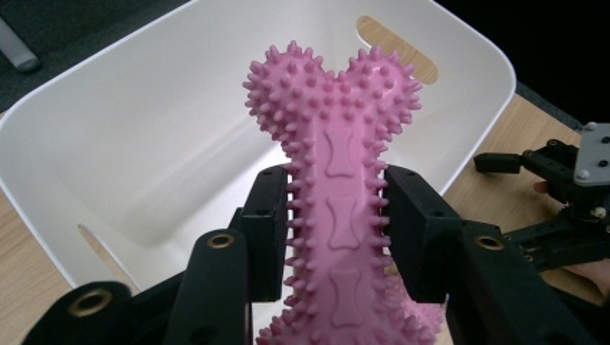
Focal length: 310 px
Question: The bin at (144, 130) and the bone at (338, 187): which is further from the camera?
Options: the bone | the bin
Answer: the bin

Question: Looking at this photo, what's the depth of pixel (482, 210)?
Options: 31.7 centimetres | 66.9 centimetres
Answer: 31.7 centimetres

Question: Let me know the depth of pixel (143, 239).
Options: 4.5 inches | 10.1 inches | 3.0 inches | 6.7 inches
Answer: 10.1 inches

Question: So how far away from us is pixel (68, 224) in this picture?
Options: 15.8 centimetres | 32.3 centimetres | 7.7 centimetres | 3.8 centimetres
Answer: 15.8 centimetres

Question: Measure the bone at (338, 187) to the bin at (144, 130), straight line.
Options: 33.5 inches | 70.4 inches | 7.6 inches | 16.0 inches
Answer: 7.6 inches

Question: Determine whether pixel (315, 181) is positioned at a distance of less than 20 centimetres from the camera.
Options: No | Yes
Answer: Yes

